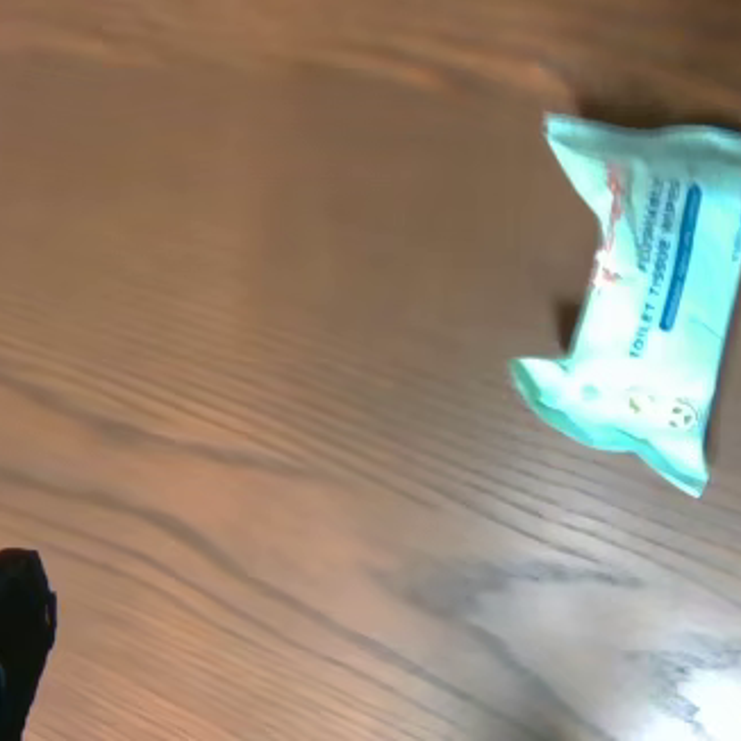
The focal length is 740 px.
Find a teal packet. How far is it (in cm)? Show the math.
Pixel: (678, 185)
Edge pixels: (584, 444), (677, 127)
Apparent span = √((677 - 584)² + (444 - 127)²) = 330 px
Real span ≈ 11.5 cm
Distance = focal length × real span / apparent span = 740 × 11.5 / 330 = 25.8 cm
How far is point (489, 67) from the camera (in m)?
0.303
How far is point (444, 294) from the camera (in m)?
0.316
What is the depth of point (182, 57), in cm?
36.4
